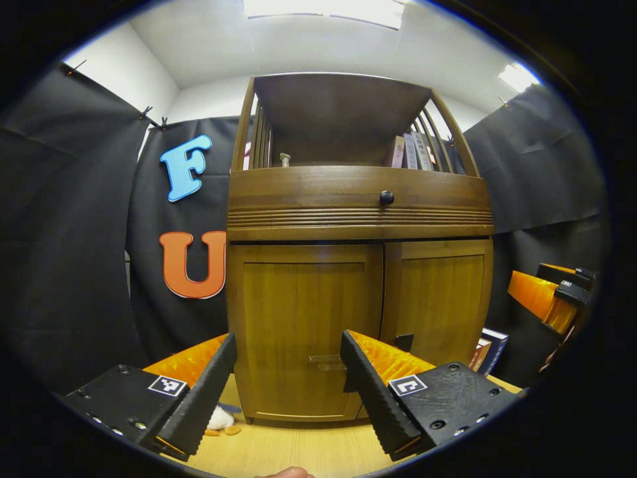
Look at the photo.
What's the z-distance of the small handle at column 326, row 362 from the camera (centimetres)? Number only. 32.7
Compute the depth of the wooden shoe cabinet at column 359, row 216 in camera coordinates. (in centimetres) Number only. 33.7
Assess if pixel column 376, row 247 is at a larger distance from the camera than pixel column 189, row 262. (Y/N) N.
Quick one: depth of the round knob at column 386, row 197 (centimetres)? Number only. 33.4
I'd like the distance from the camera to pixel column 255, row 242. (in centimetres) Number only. 32.3
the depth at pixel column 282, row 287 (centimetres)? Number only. 32.4
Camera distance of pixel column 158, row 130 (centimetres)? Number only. 69.6
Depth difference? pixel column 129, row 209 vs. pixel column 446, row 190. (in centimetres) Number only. 23.5
